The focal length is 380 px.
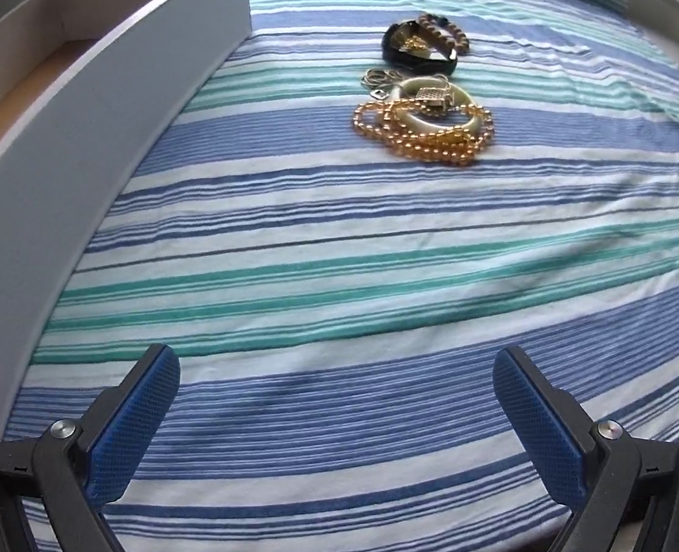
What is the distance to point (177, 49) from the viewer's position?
0.236 meters

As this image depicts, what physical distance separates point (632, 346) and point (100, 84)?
38.5 centimetres

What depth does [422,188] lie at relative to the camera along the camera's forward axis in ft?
0.811

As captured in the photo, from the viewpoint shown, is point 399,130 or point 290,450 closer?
point 290,450

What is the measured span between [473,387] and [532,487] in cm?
6.9

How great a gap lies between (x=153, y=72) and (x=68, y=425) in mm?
248

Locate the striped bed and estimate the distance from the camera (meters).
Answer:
(399, 264), 0.220 meters

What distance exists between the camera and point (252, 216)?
23.1 cm

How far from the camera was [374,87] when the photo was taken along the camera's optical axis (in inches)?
11.67

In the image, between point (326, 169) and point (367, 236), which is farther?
point (326, 169)

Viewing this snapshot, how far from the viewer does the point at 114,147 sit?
0.212 metres

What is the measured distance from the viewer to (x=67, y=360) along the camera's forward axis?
0.586 feet

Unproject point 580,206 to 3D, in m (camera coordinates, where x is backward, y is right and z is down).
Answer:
(-0.250, 0.189, -0.050)

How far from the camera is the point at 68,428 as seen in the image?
0.066 metres

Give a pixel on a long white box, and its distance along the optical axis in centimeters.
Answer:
(50, 154), 15.8 centimeters

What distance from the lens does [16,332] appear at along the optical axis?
161 mm

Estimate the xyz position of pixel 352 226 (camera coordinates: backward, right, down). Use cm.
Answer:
(-23.0, 0.8, -3.0)

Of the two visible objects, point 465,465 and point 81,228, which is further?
point 81,228

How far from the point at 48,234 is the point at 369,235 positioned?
19.8cm
